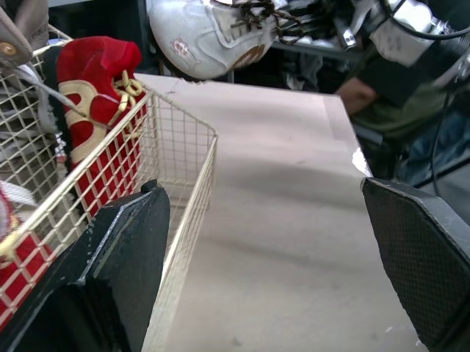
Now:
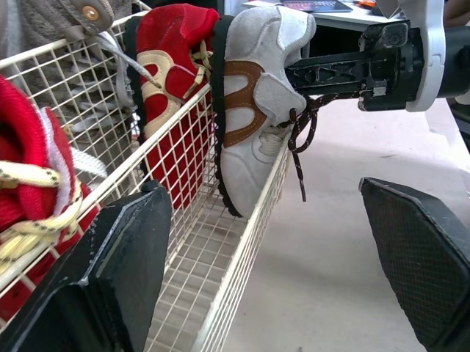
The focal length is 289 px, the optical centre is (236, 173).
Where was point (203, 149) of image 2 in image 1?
[132, 169]
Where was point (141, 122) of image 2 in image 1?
[67, 147]
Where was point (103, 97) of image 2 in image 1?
[25, 125]
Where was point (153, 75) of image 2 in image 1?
[76, 103]
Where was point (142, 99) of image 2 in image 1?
[67, 126]
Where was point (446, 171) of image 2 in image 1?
[347, 172]
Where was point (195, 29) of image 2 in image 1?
[116, 61]
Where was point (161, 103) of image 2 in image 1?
[86, 129]
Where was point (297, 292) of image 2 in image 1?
[229, 290]
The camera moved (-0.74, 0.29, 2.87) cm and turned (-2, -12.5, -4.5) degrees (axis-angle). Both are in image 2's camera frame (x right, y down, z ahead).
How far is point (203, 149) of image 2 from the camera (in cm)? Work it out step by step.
Match in image 1: (132, 169)
Lens distortion: small
With the camera's turn undone = (132, 169) rotated by (2, 12.5, 4.5) degrees = (200, 154)
Disparity in y = 154 - 149 = 5 px, too small to triangulate
Depth by eye ≈ 24.9 cm
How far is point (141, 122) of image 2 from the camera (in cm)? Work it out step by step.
Match in image 1: (67, 147)
Lens distortion: small
With the camera's turn undone = (67, 147) rotated by (2, 12.5, 4.5) degrees = (145, 130)
Disparity in y = 130 - 122 = 8 px, too small to triangulate
Depth by eye ≈ 23.7 cm
